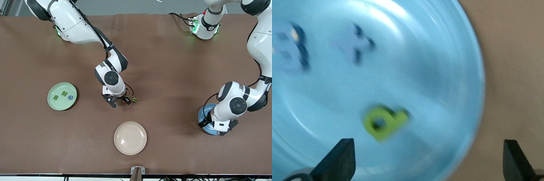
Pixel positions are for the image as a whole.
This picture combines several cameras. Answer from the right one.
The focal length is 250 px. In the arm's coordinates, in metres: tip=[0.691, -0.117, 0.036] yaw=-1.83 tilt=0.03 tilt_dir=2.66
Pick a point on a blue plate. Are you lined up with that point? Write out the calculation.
Blue plate: at (456, 30)
Going straight down, the gripper lands at: (431, 134)
Error right in the picture ≈ 0.019 m
Error up in the picture ≈ 0.080 m
Picture right, in the arm's axes = (cos(yaw), sin(yaw)) = (cos(-1.83), sin(-1.83)) = (-0.256, -0.967)
Picture up, in the arm's axes = (-sin(yaw), cos(yaw)) = (0.967, -0.256)
Move = error right × picture right + error up × picture up = 0.019 × (-0.256, -0.967) + 0.080 × (0.967, -0.256) = (0.072, -0.039) m
New position = tip + move = (0.691, -0.117) + (0.072, -0.039) = (0.763, -0.156) m
Length of the move = √(0.072² + (-0.039)²) = 0.082 m
Lined up (within 0.02 m)? 0.082 ≥ 0.02, so no
